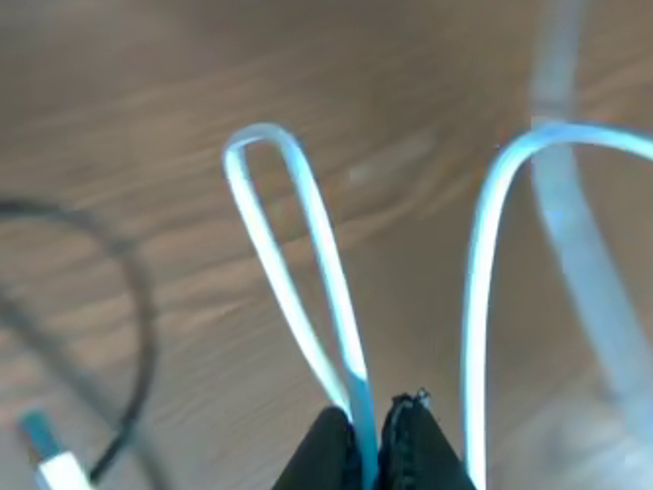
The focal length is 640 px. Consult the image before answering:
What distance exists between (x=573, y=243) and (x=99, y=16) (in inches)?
15.45

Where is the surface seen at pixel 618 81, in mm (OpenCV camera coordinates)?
(297, -166, 620)

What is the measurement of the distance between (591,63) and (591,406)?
1.078 ft

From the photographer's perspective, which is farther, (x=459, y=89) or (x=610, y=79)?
(x=610, y=79)

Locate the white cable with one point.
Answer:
(276, 239)

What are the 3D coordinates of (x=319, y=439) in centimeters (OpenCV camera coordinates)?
(-0.1, 2.5, 8.2)

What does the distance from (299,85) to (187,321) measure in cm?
16.9

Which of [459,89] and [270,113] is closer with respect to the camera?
[270,113]

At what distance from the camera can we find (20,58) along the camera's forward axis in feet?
1.076

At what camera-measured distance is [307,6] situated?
433mm

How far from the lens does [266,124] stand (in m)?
0.394

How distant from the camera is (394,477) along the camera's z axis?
0.075 meters

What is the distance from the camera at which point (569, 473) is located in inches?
18.18

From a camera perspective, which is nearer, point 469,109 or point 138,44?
point 138,44

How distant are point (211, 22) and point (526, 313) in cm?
30.2

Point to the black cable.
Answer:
(148, 341)

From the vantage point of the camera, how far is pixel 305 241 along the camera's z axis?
1.281 feet

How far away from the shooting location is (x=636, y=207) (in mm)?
586

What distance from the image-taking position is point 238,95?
0.388 meters
